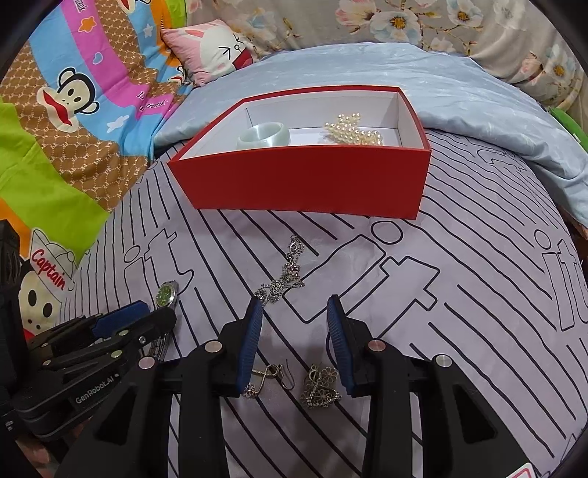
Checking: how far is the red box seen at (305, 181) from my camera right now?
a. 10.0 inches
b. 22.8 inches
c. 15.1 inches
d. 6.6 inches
d
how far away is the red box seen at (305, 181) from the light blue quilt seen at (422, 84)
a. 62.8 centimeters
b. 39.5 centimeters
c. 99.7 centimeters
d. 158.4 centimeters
b
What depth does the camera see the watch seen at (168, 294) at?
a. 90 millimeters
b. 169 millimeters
b
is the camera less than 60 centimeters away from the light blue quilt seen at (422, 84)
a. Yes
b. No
a
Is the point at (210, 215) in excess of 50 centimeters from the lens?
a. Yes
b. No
b
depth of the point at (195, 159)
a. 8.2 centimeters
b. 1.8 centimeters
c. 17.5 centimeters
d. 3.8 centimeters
c
